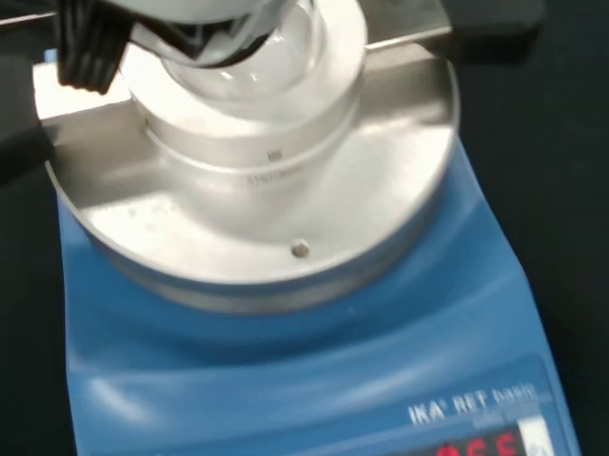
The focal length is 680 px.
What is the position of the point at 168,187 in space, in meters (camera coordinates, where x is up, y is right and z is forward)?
(0.013, -0.044, 0.220)

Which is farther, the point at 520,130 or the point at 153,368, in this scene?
the point at 520,130

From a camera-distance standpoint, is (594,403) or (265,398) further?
(594,403)

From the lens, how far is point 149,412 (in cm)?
23.2

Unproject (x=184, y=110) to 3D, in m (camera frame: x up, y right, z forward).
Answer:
(0.035, -0.036, 0.203)

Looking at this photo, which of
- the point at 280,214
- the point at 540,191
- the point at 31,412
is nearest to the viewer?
the point at 280,214

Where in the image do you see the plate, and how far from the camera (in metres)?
[263,214], 0.220 metres

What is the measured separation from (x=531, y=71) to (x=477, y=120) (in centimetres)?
4.5

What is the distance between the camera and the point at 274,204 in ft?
0.724

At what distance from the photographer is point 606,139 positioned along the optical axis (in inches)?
13.61

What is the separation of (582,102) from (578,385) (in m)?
0.150

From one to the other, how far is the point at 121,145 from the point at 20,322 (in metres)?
0.116

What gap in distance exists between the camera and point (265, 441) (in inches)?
9.03

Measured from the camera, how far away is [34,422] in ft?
0.893

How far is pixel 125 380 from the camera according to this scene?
0.237 m

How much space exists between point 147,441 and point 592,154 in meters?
0.248

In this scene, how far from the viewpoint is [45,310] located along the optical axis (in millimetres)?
295

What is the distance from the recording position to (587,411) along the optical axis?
281 mm
